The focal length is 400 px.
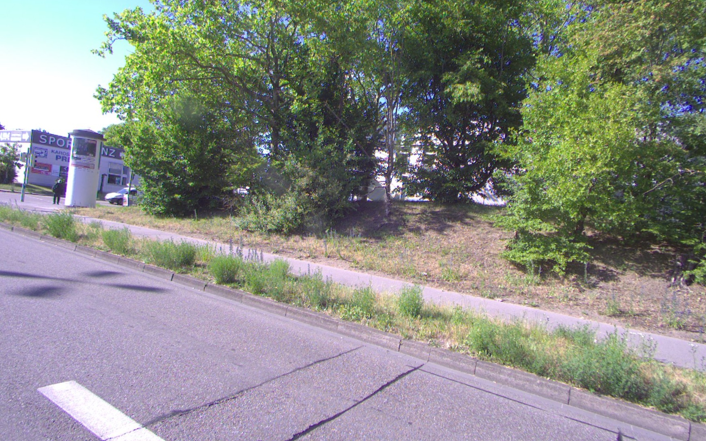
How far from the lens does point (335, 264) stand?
11083 mm

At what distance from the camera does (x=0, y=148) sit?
5121 centimetres

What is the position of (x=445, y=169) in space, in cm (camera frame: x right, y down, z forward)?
(389, -205, 1658)

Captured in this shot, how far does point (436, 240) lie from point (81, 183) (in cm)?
1930

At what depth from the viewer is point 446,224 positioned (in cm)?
1334

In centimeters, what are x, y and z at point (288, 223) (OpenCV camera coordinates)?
(-230, 11, 1422)

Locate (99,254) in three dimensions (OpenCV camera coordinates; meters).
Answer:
(-6.02, 0.77, 9.50)

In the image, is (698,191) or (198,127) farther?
(198,127)

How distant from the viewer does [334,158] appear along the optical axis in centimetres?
1586

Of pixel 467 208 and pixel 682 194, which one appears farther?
pixel 467 208

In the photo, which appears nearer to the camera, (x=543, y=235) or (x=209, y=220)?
(x=543, y=235)

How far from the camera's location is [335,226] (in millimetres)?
14299

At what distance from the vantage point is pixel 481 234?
12.2m

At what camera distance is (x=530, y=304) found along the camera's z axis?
8.24m

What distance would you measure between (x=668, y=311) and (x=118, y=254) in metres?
11.9

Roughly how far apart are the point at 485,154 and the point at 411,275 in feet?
21.0

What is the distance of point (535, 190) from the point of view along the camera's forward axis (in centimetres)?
1047

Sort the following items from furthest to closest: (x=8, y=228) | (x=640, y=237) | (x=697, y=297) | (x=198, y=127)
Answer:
(x=198, y=127), (x=8, y=228), (x=640, y=237), (x=697, y=297)

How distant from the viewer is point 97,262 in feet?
29.9

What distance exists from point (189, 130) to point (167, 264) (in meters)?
10.3

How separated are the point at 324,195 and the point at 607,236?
8.78 meters

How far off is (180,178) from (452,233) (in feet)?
38.1

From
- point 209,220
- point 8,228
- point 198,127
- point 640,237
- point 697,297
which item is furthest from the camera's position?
point 198,127
